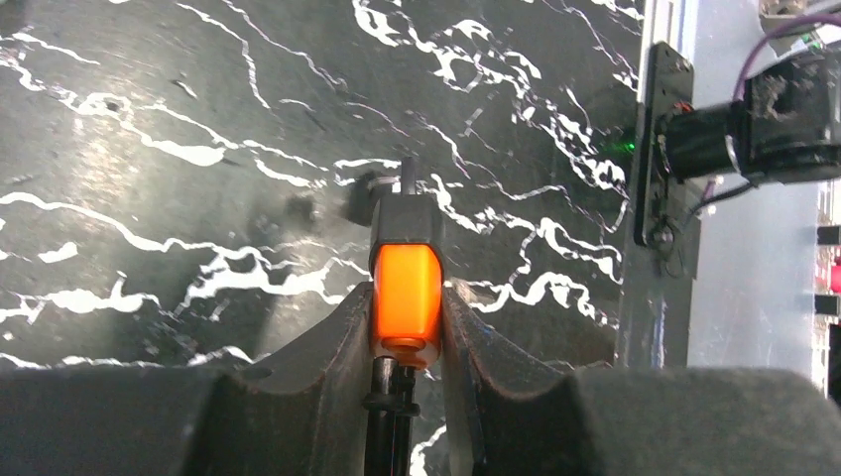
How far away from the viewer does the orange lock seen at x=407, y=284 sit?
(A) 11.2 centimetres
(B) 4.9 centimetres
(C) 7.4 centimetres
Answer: A
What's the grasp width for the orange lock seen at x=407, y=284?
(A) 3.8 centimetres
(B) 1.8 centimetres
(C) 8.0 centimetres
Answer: B
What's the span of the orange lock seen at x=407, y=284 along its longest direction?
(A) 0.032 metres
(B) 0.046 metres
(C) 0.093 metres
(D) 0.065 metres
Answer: A
